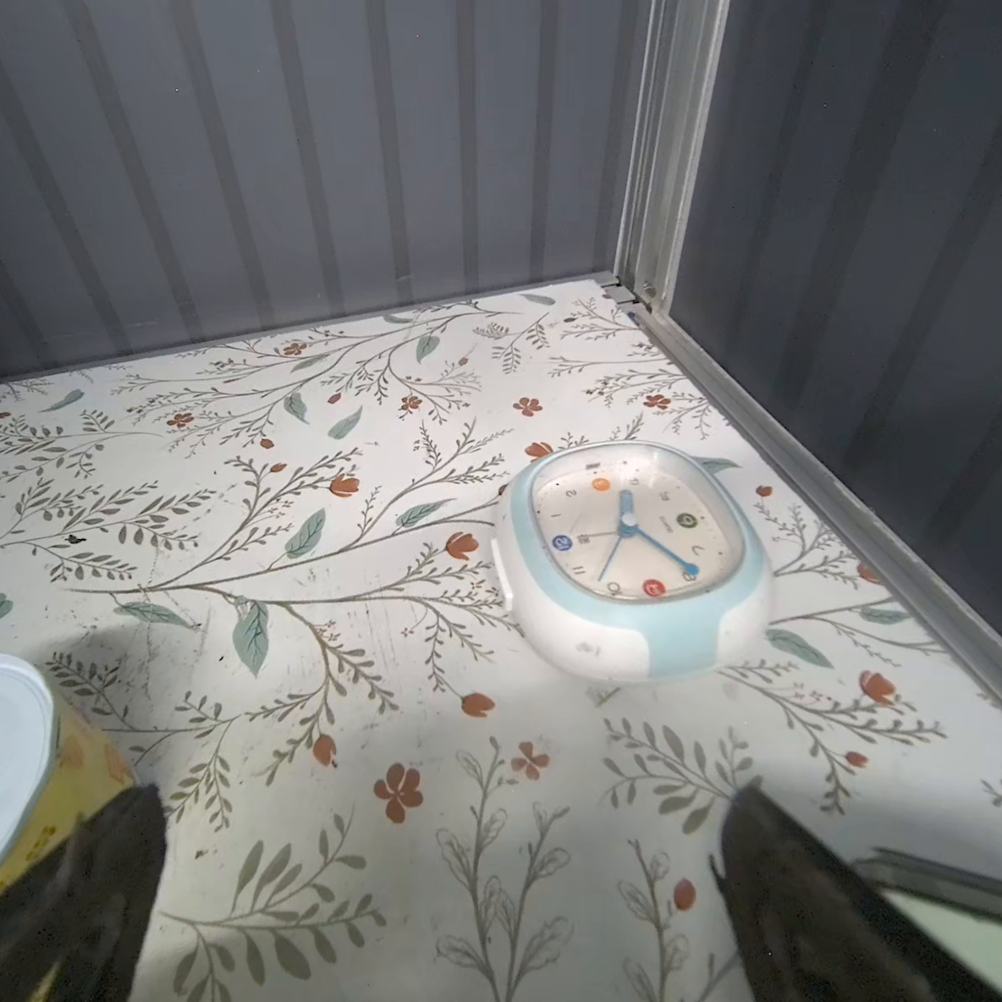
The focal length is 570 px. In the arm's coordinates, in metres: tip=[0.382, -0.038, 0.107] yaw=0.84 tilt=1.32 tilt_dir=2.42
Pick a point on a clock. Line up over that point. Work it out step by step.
Clock: at (632, 565)
Spot straight below the gripper: (455, 972)
Offset right in the picture ≈ 0.072 m
Offset up in the picture ≈ 0.107 m
Picture right, in the arm's axes = (cos(yaw), sin(yaw)) = (cos(0.84), sin(0.84)) = (0.667, 0.745)
Picture up, in the arm's axes = (-sin(yaw), cos(yaw)) = (-0.745, 0.667)
Move = offset right × picture right + offset up × picture up = 0.072 × (0.667, 0.745) + 0.107 × (-0.745, 0.667) = (-0.032, 0.125) m
New position = tip + move = (0.382, -0.038) + (-0.032, 0.125) = (0.350, 0.087) m
Distance to move = √((-0.032)² + 0.125²) = 0.129 m
Lined up before the move (within 0.02 m)? 0.129 ≥ 0.02, so no
